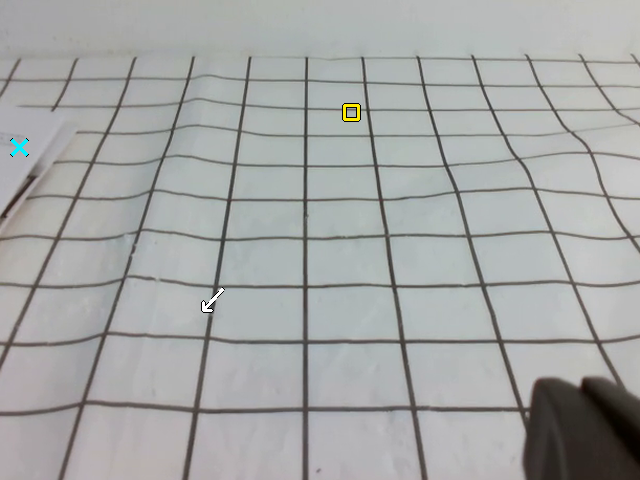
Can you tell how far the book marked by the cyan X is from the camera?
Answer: about 41.2 cm
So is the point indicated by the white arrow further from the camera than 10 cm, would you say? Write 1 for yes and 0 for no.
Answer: 1
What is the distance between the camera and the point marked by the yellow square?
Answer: about 47.9 cm
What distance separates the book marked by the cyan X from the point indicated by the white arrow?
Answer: about 18.7 cm
